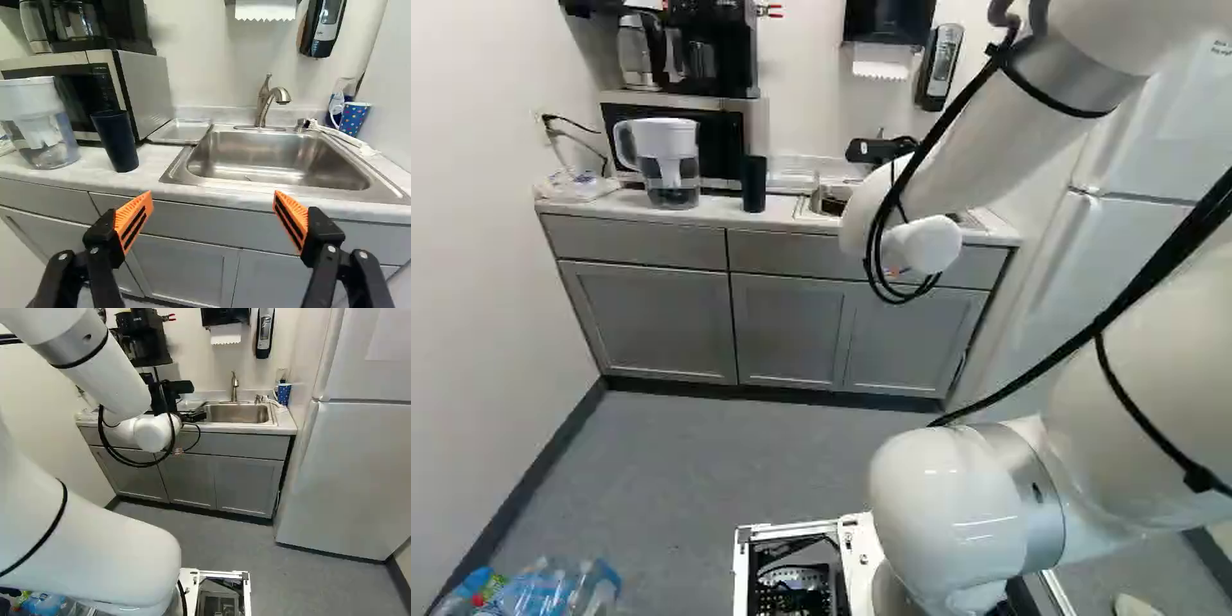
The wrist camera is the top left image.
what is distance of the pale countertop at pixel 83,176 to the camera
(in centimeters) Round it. Looks like 43 cm.
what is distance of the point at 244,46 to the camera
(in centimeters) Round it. Looks like 71 cm.
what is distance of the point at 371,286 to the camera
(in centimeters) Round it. Looks like 8 cm.
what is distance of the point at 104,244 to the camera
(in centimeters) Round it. Looks like 11 cm.
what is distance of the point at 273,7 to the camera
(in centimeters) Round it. Looks like 50 cm.
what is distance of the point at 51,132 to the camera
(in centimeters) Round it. Looks like 43 cm.
